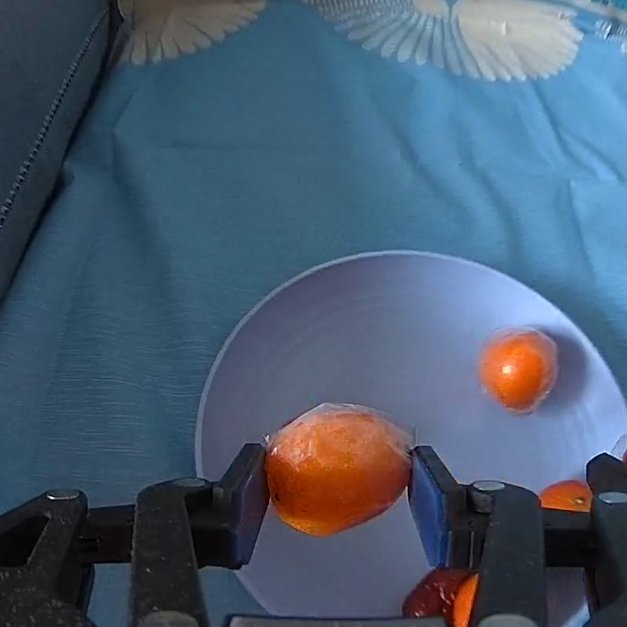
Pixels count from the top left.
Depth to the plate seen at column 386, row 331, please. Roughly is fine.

roughly 11 inches

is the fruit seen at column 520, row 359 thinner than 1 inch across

no

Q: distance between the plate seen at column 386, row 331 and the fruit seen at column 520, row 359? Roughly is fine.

roughly 3 inches

